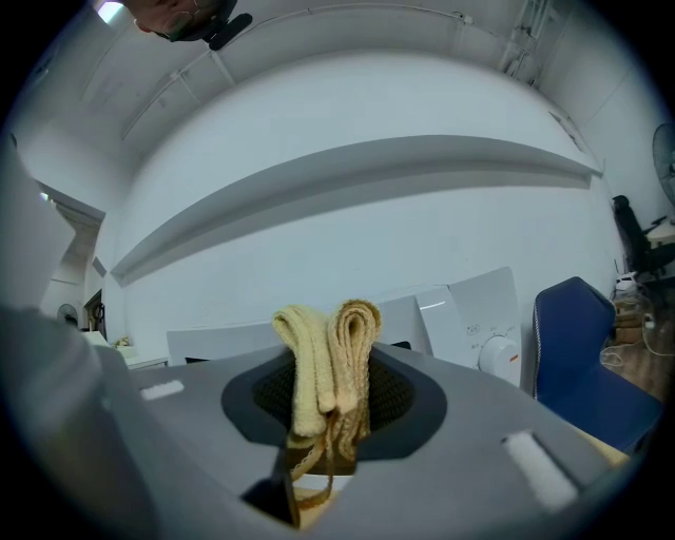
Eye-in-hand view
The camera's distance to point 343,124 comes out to 49.9 centimetres.
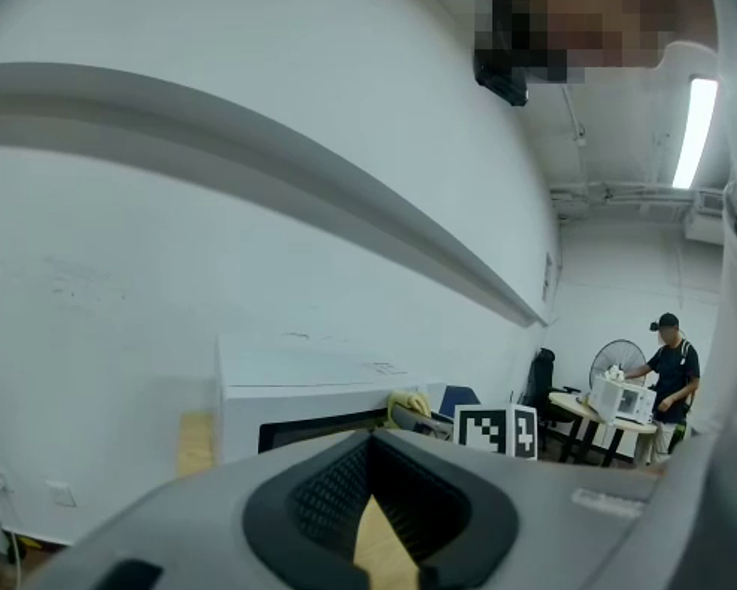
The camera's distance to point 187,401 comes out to 47.0 centimetres.
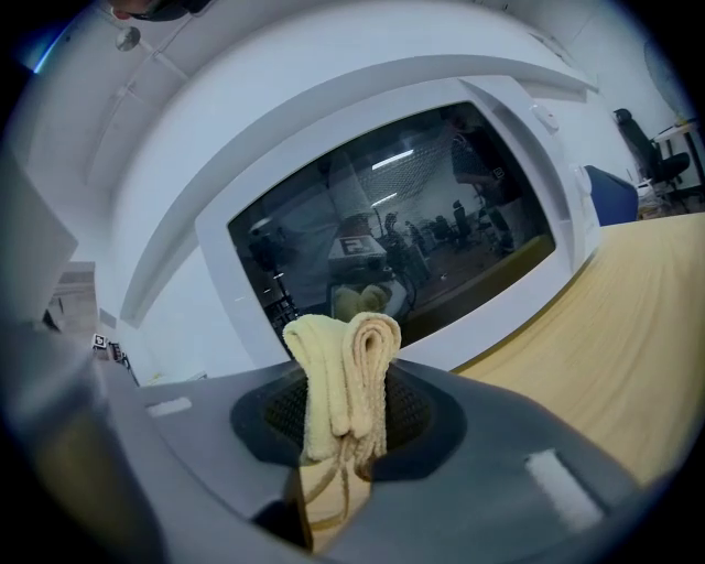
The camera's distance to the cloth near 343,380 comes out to 7.4 centimetres.
